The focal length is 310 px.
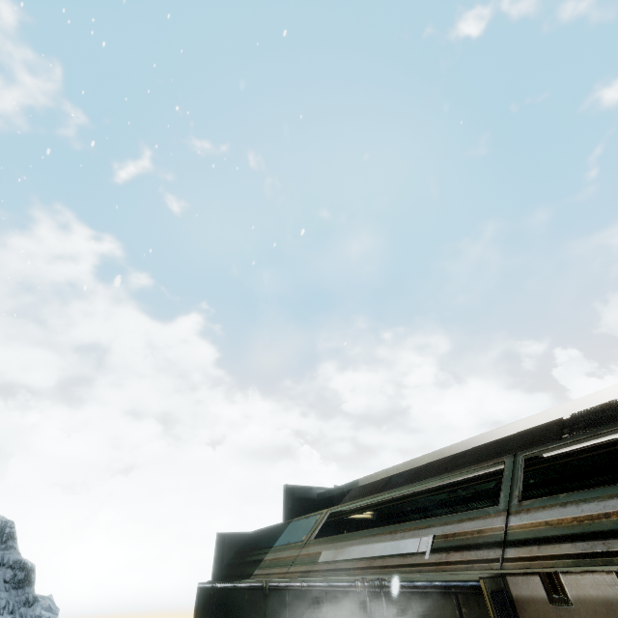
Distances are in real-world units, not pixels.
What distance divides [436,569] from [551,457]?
178 centimetres

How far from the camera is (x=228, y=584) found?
5.51 metres

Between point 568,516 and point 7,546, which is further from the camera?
point 7,546

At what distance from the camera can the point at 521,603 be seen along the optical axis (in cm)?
213

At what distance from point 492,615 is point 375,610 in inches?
47.1

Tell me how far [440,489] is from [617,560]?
2909mm

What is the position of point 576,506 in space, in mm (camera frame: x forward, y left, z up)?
(2303, -1997, -1472)

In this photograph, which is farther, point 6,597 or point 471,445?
point 6,597

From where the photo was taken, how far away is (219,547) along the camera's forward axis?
7301 mm

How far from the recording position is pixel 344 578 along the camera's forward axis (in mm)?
3242

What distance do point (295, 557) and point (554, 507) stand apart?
13.2 feet

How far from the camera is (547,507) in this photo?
97.1 inches

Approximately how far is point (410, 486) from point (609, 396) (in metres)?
2.98

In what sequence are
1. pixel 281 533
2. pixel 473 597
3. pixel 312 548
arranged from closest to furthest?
pixel 473 597
pixel 312 548
pixel 281 533

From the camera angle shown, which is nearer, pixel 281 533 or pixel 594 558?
pixel 594 558

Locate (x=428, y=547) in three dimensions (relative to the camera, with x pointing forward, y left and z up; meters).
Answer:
(3.01, -1.16, -2.33)

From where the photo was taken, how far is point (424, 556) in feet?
9.73

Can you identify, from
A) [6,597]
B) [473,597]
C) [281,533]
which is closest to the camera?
[473,597]

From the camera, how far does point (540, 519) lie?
2424 mm

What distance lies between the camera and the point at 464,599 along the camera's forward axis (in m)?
2.22

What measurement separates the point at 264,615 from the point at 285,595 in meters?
0.68

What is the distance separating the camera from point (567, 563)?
6.65 ft

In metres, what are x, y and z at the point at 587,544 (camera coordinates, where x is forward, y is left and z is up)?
(2.04, -1.84, -1.55)
